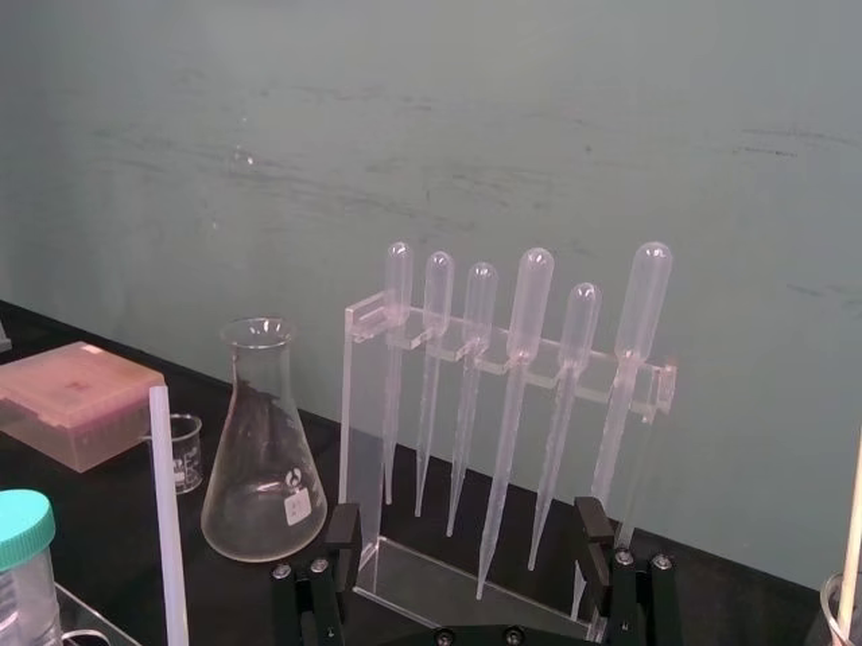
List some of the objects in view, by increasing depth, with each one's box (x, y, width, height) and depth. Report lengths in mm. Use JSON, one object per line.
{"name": "plastic transfer pipette", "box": [572, 242, 100, 374], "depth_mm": 211}
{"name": "plastic transfer pipette", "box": [477, 248, 77, 351], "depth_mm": 222}
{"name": "plastic transfer pipette", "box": [528, 283, 73, 288], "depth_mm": 222}
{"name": "plastic transfer pipette", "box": [447, 262, 51, 275], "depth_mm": 246}
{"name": "plastic transfer pipette", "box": [415, 250, 39, 267], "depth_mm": 248}
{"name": "plastic transfer pipette", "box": [383, 242, 30, 263], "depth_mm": 259}
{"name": "clear pipette rack", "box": [339, 292, 337, 345], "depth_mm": 332}
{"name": "glass erlenmeyer flask", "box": [202, 318, 125, 245], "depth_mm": 336}
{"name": "pink plastic box", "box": [0, 342, 164, 130], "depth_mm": 405}
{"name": "small glass beaker", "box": [170, 415, 33, 80], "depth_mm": 407}

